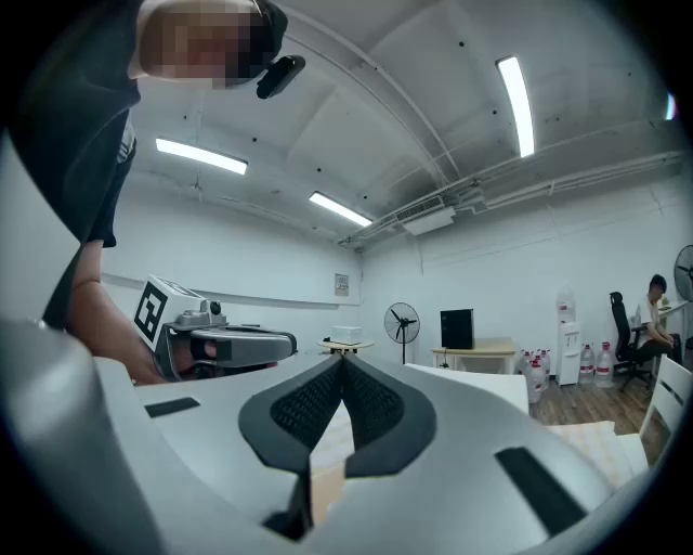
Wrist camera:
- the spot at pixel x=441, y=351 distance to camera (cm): 177.6
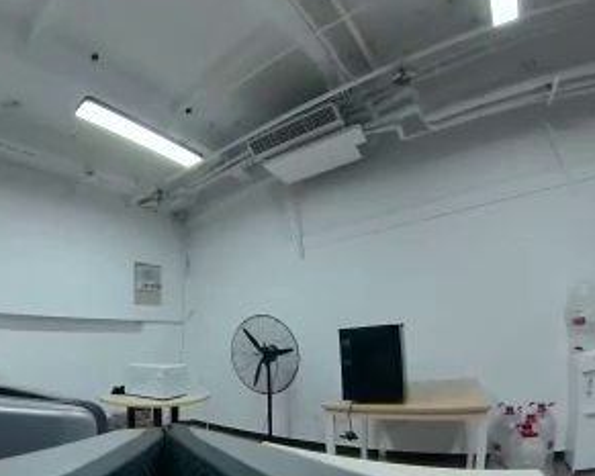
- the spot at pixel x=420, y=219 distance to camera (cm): 304.4
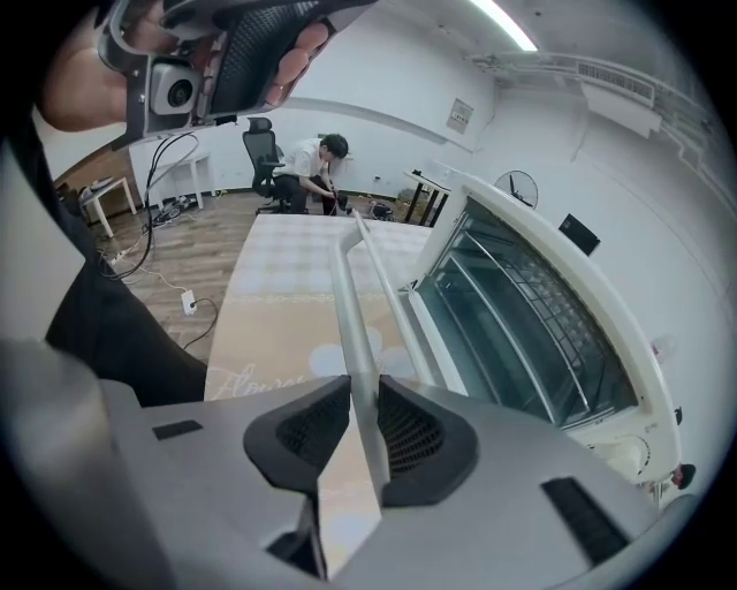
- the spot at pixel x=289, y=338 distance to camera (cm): 26.6
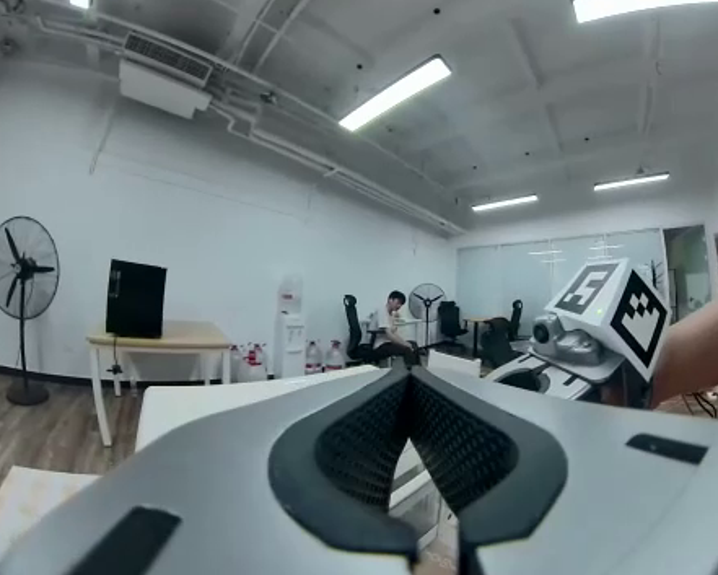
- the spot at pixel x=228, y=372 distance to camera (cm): 187.7
